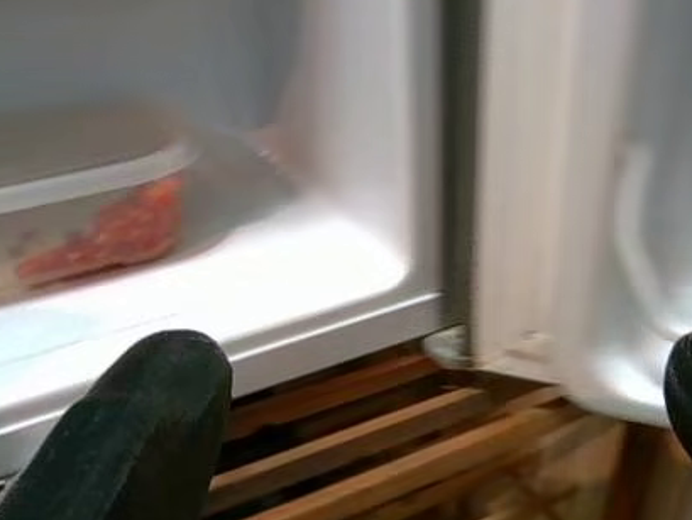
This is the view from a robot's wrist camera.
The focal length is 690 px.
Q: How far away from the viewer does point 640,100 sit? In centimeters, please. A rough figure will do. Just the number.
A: 20
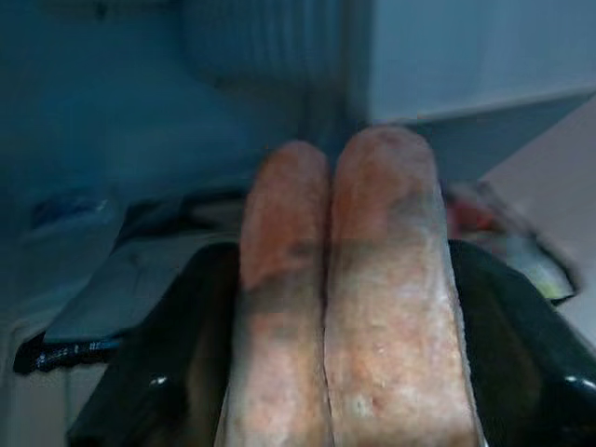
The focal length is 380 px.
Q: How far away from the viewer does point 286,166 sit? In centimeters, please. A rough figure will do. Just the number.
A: 8
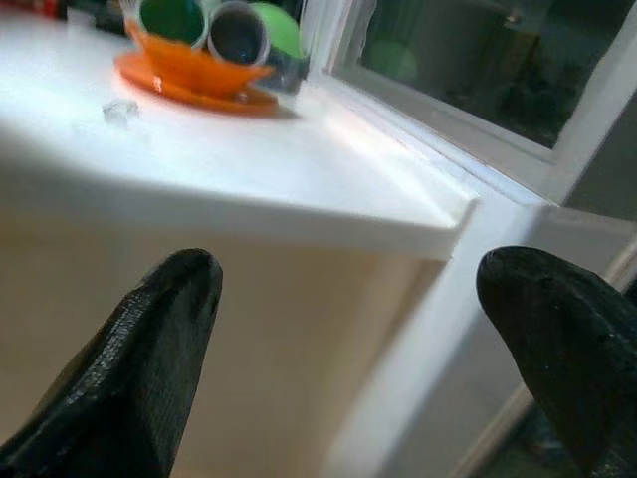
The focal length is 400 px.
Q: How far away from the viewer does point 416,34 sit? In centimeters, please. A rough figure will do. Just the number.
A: 73
